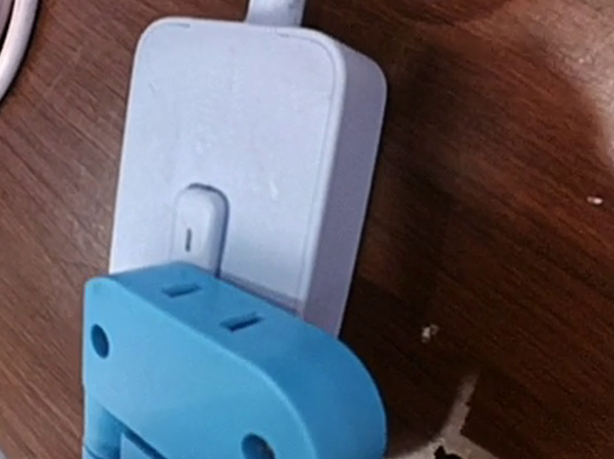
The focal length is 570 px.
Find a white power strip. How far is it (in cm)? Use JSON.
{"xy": [249, 161], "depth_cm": 9.3}
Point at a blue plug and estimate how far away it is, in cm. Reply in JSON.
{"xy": [223, 438], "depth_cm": 7.2}
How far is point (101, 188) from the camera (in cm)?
15.2
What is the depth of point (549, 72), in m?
0.090
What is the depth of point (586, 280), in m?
0.089
